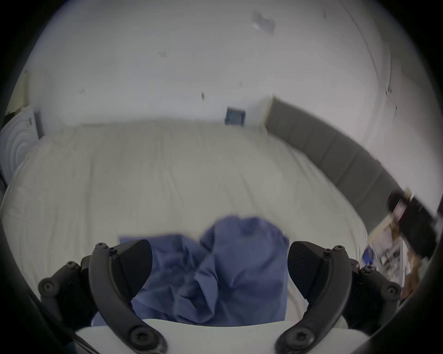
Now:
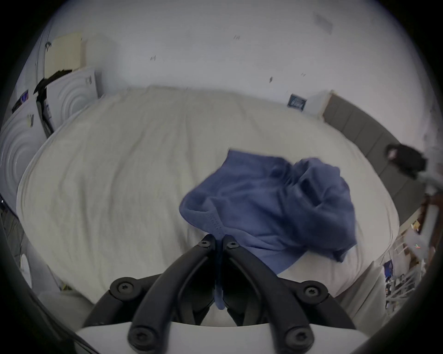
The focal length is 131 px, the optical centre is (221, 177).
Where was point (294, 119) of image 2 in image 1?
[226, 143]
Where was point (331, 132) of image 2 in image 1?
[274, 145]
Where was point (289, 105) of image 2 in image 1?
[227, 121]
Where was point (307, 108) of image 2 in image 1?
[247, 120]
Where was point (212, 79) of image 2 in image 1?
[140, 107]
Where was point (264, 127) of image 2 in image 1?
[176, 174]
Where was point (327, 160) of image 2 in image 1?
[260, 198]
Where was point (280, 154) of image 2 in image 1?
[186, 219]
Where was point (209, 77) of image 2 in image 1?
[136, 105]
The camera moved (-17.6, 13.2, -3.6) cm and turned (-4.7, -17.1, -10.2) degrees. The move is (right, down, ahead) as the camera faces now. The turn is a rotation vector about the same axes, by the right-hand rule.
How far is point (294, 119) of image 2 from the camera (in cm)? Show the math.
Match in image 1: (226, 143)
Lens distortion: too large to triangulate
Depth by eye ≈ 64.1 cm
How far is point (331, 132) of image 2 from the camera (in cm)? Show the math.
Match in image 1: (274, 145)
Lens distortion: too large to triangulate
Depth by eye ≈ 66.2 cm
